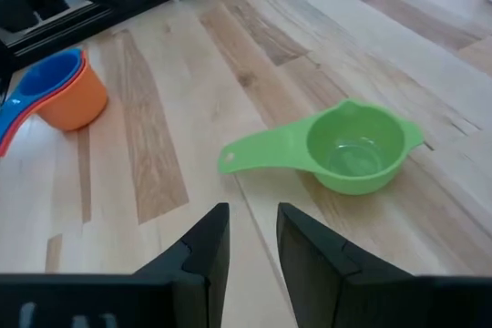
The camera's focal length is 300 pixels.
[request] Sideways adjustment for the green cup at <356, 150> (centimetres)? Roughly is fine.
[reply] 9 cm to the right.
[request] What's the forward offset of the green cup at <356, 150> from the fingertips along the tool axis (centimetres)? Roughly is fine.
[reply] Approximately 12 cm.
